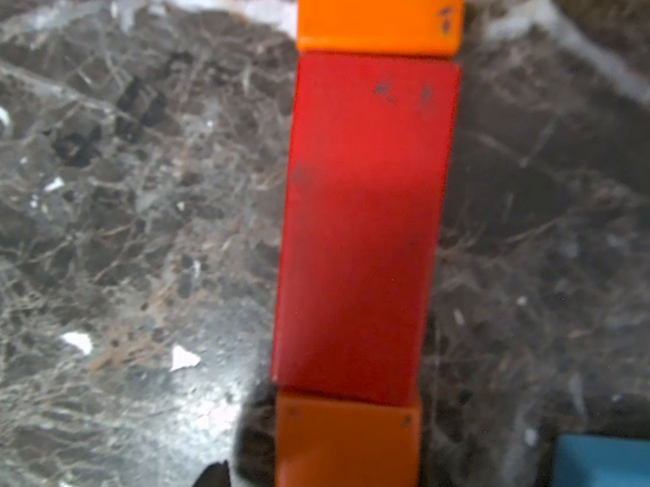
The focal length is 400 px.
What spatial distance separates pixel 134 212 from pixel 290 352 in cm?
4.9

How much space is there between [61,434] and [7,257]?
0.046 m

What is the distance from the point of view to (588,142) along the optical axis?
0.083m

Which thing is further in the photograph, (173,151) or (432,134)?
(173,151)

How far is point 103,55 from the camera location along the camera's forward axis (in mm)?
92

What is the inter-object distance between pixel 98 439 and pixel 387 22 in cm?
11.5

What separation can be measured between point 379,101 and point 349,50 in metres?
0.010

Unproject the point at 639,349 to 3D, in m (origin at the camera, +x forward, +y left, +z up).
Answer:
(0.087, -0.067, -0.021)

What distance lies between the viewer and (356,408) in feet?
0.262

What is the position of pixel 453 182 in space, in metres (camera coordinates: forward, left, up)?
(0.087, -0.027, 0.012)

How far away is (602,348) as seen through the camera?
0.087 meters

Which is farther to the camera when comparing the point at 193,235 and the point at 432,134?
the point at 193,235

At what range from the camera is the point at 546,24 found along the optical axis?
81 mm

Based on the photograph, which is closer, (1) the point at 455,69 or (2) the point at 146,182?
(1) the point at 455,69

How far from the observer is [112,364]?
0.102 metres

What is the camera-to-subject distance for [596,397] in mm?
89

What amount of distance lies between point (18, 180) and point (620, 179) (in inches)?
5.35

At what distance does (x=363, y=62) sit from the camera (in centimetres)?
7.3

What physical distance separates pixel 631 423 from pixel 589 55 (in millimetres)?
73

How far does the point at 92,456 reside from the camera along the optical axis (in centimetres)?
10.6

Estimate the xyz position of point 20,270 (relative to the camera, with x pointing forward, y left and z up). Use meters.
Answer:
(0.101, 0.078, -0.007)
